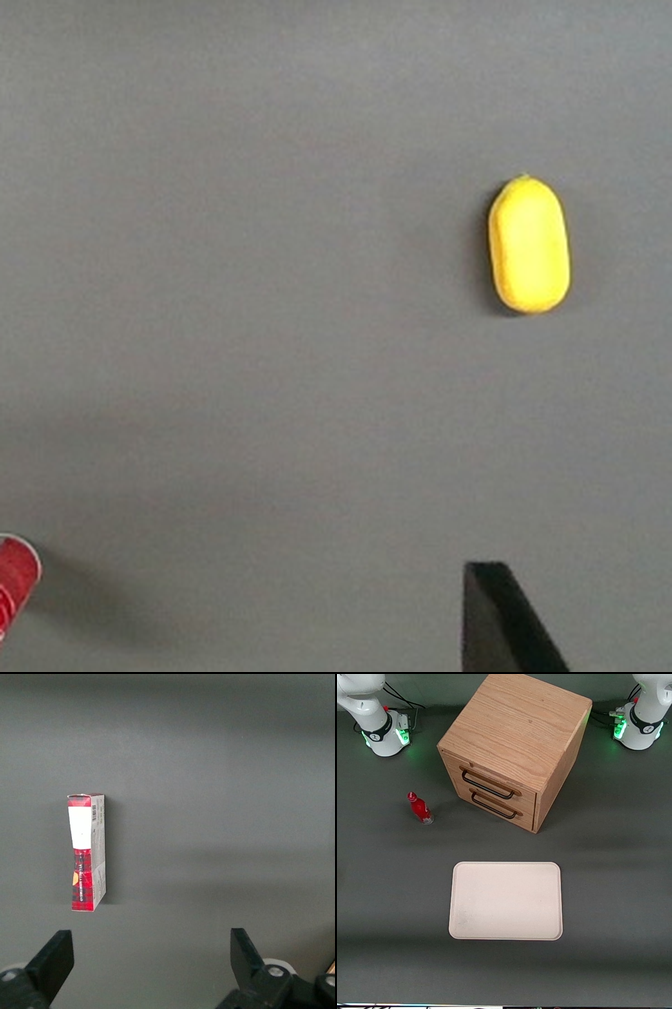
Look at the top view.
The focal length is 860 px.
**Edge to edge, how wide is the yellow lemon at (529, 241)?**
4.9 cm.

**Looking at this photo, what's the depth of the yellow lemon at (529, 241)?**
52.5 cm.

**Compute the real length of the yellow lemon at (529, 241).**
8.7 cm.

